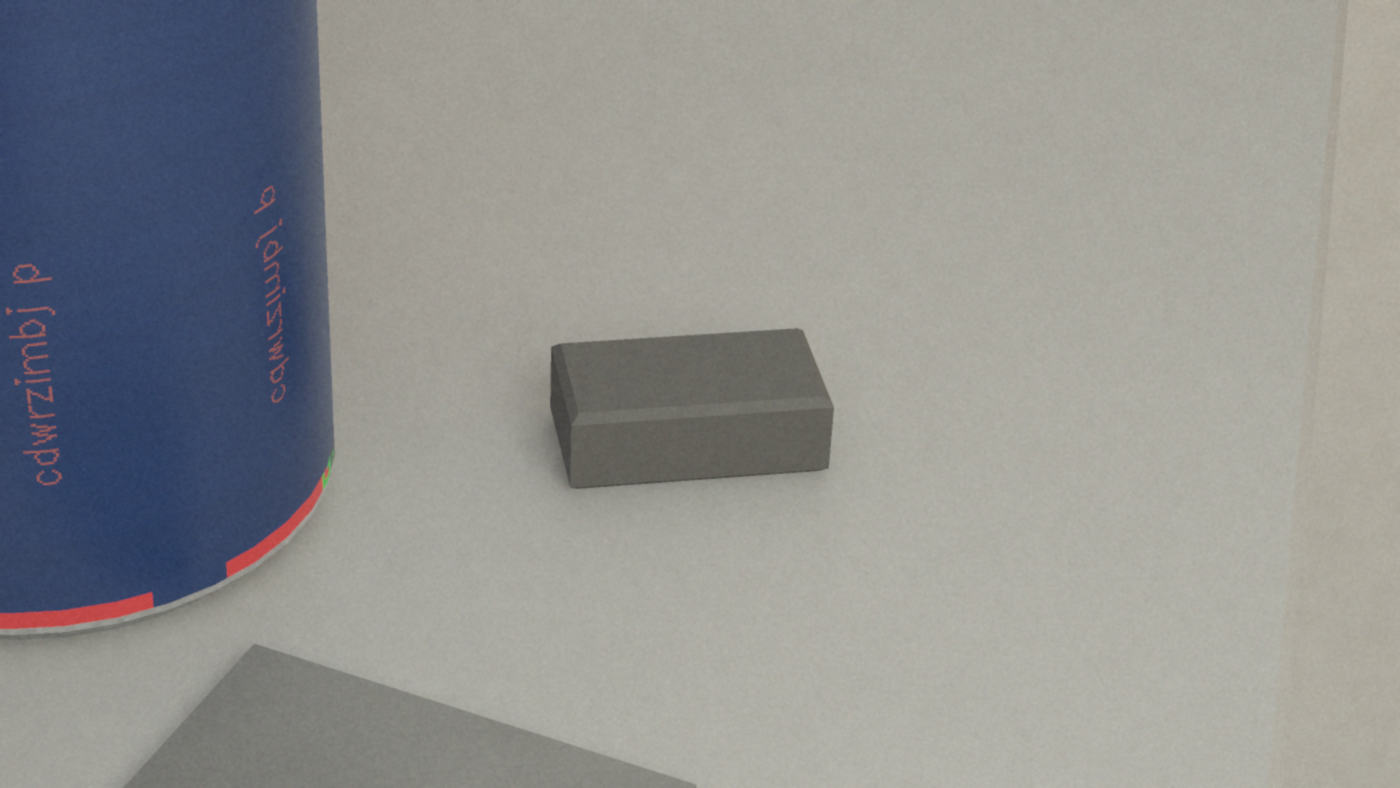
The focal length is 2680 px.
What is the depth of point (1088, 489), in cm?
36.8
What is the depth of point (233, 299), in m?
0.32
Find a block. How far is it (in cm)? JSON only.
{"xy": [689, 408], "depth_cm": 35.8}
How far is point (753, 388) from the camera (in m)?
0.36
